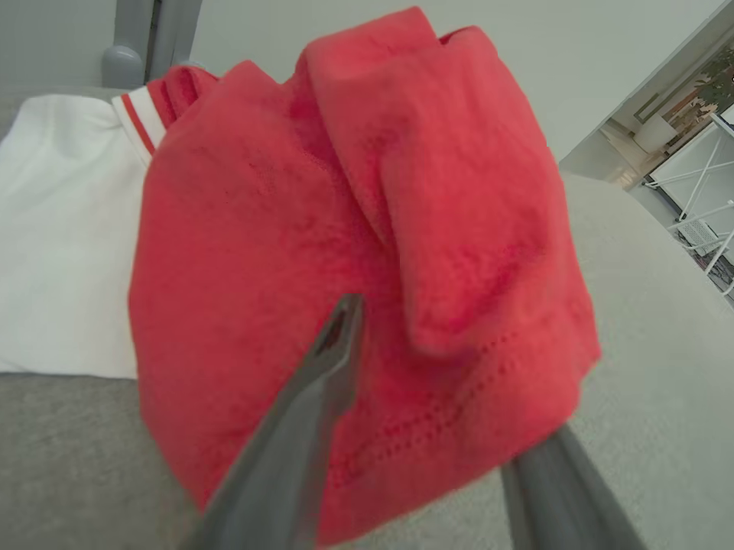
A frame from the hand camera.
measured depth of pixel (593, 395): 8.8 in
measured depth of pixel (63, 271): 5.4 in
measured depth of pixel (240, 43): 18.5 in
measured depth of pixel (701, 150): 111.1 in
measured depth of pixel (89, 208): 6.0 in
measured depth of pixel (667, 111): 135.5 in
